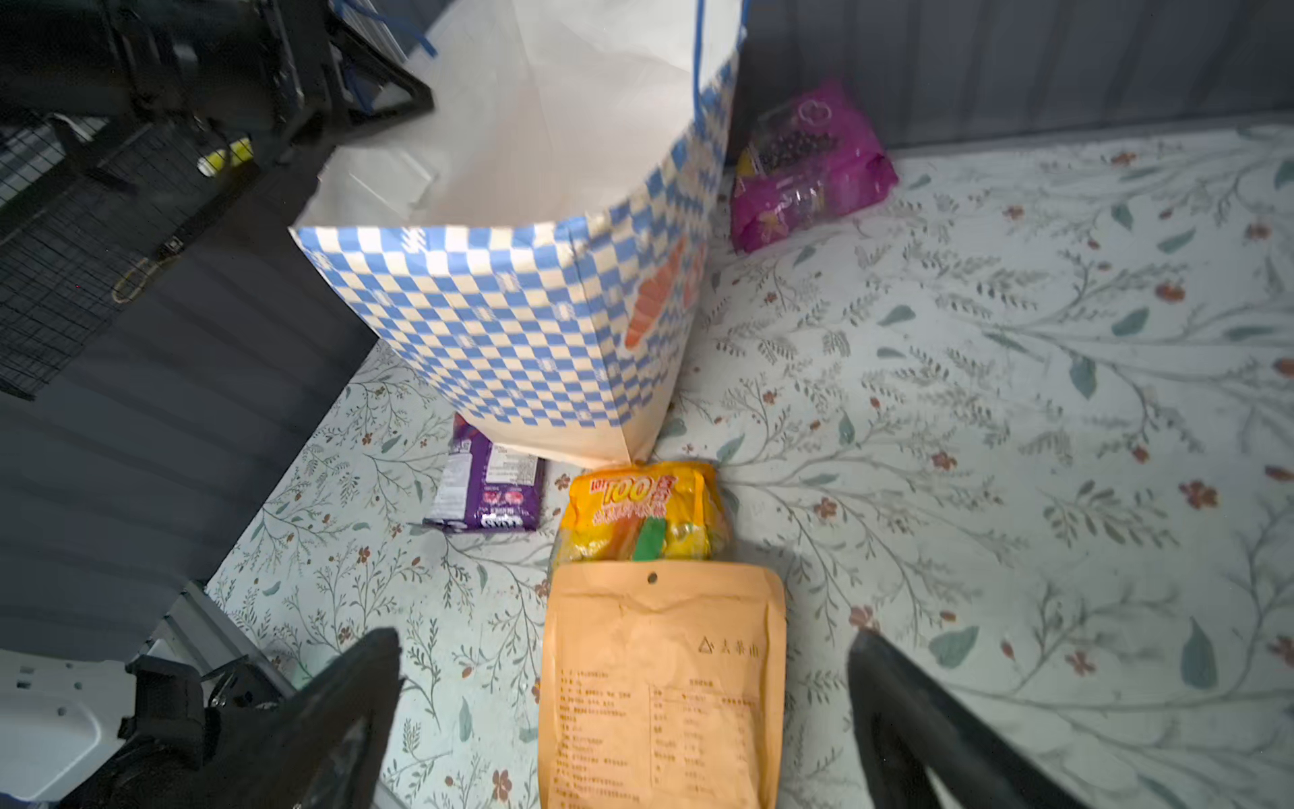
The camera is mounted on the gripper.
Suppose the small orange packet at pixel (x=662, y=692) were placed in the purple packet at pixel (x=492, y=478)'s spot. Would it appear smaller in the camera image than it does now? yes
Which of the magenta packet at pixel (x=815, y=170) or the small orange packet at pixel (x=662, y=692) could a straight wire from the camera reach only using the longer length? the magenta packet
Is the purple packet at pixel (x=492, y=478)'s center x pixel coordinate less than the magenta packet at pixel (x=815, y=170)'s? yes
